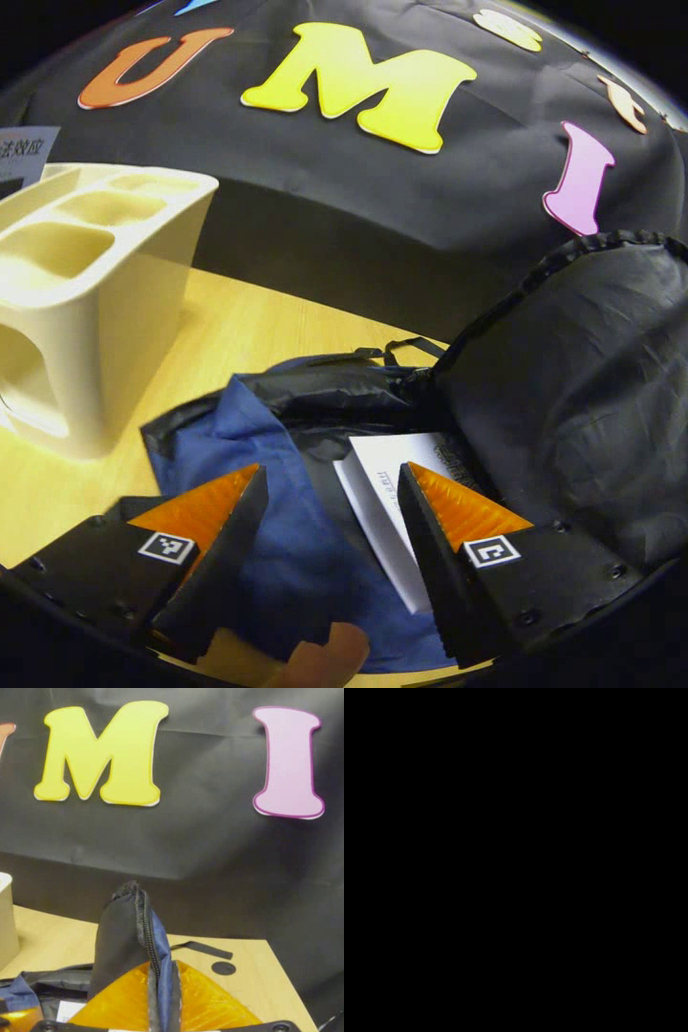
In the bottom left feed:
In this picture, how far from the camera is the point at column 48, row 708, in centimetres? The point at column 48, row 708 is at a depth of 57.6 cm.
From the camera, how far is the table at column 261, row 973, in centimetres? The table at column 261, row 973 appears at a camera distance of 50.5 cm.
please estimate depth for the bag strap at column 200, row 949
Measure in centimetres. The bag strap at column 200, row 949 has a depth from the camera of 59.5 cm.
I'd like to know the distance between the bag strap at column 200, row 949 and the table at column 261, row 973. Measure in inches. As the crow flies, the bag strap at column 200, row 949 to the table at column 261, row 973 is 6.4 in.
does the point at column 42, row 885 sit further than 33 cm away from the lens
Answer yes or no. Yes.
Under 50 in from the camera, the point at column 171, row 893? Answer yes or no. Yes.
